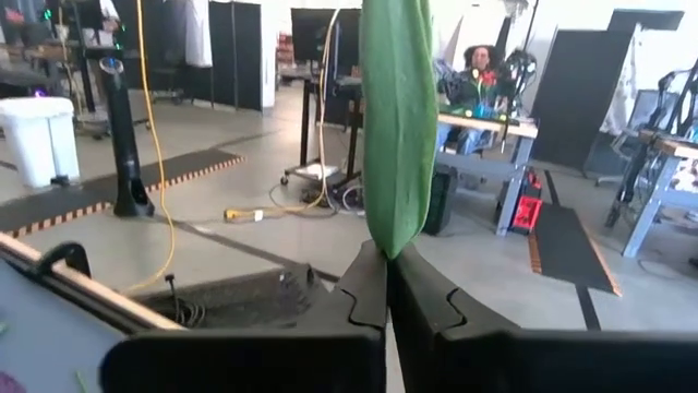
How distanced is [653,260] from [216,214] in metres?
3.360

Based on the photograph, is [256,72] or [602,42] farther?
[256,72]

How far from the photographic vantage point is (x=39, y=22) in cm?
354.6

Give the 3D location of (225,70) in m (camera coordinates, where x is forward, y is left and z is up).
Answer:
(5.639, 2.083, 2.074)

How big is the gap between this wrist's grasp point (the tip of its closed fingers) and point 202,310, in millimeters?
882

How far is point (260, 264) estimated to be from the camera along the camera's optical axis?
6.875 feet

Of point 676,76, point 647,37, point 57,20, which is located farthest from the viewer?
point 647,37

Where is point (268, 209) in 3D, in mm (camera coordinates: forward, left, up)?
(2784, 676, -79)

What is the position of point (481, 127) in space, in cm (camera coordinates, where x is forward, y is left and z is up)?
(257.7, -93.6, 52.8)

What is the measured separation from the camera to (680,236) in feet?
9.656

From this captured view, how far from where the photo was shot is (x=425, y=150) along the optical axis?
9.3 cm

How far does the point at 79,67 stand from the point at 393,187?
191.99 inches

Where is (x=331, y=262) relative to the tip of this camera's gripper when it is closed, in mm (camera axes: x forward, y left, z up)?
(2092, 155, -378)

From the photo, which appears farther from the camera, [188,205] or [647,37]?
[647,37]

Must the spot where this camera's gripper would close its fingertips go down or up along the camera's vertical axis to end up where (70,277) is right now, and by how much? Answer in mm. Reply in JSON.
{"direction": "down", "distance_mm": 96}

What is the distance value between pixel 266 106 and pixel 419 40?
19.934ft

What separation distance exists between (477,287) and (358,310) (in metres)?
2.241

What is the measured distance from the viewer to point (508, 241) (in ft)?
8.962

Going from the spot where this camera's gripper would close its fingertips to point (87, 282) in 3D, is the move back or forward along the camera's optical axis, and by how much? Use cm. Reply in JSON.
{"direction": "forward", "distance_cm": 39.6}

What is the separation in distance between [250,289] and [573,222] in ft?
10.641

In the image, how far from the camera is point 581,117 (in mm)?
4621

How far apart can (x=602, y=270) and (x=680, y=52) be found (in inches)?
124.38

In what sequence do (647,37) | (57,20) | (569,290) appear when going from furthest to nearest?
(647,37)
(57,20)
(569,290)

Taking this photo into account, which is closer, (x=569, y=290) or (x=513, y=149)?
(x=569, y=290)

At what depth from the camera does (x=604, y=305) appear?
2.080m

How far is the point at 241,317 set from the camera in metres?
0.869

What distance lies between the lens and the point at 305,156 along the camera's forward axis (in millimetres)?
3493
